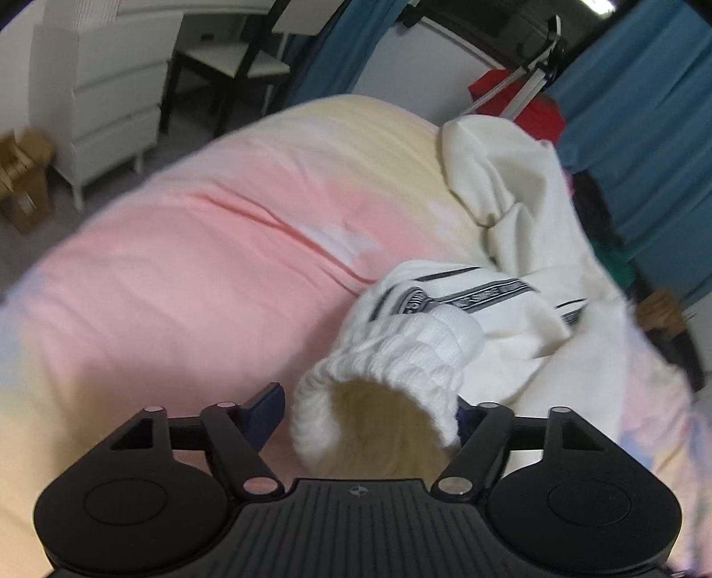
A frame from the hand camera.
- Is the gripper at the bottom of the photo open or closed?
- The gripper is open, with a clear gap between its two fingers.
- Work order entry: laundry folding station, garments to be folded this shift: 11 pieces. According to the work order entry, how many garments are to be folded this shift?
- The work order specifies 11 pieces.
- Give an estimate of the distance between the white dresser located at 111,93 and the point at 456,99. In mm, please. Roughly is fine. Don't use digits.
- One thousand five hundred forty-five millimetres.
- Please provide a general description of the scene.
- A black gripper is positioned over a white garment with dark patterned bands, which lies on a soft surface in pastel pink, yellow and blue. In the background there are a white drawer unit, a dark-framed chair, a cardboard box on the floor and blue curtains. A red item and part of a pale mechanical arm are visible near the top.
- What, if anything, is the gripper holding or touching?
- The gripper is not gripping anything, although its fingers are very close to the ribbed edge of a white garment and may be touching it.
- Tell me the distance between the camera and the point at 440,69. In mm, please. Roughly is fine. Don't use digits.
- One thousand three hundred thirty-three millimetres.
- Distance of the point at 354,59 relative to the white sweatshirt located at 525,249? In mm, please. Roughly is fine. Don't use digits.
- One thousand five hundred ninety-five millimetres.
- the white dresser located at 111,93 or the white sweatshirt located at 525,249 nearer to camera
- The white sweatshirt.
